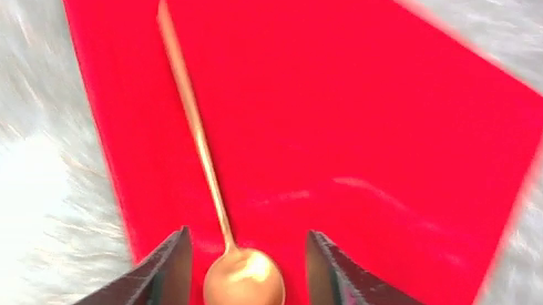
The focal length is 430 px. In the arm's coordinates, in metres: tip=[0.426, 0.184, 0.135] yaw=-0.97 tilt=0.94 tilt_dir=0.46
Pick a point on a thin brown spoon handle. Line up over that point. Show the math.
Thin brown spoon handle: at (165, 24)
Spot straight below the gripper: (211, 226)
Offset right in the picture: about -0.029 m
Offset up in the picture: about 0.127 m
Picture right, in the arm's axes = (cos(yaw), sin(yaw)) = (cos(-0.97), sin(-0.97)) = (0.565, -0.825)
Picture up, in the arm's axes = (-sin(yaw), cos(yaw)) = (0.825, 0.565)
Move = offset right * picture right + offset up * picture up = -0.029 * (0.565, -0.825) + 0.127 * (0.825, 0.565) = (0.088, 0.096) m
Target = tip + move = (0.426, 0.184) + (0.088, 0.096) = (0.514, 0.280) m
Distance to move = sqrt(0.088^2 + 0.096^2) = 0.130 m
Lined up before moving (within 0.02 m)? 0.130 >= 0.02, so no
